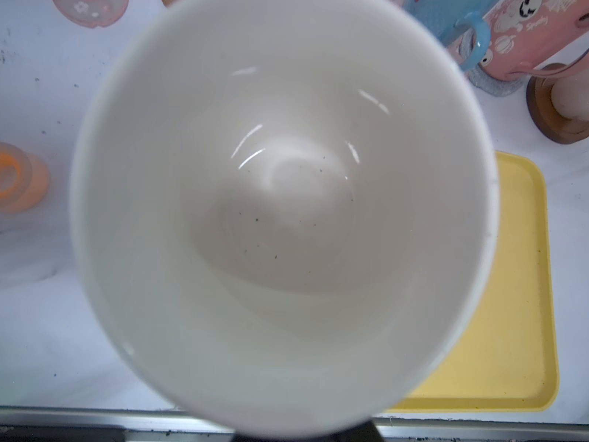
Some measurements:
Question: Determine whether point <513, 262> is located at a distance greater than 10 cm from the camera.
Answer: Yes

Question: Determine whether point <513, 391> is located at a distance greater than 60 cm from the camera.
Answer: No

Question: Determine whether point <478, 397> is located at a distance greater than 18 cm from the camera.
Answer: Yes

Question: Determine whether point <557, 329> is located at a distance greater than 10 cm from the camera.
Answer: Yes

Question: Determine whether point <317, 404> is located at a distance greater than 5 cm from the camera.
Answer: Yes

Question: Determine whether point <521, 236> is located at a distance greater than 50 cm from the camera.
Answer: No

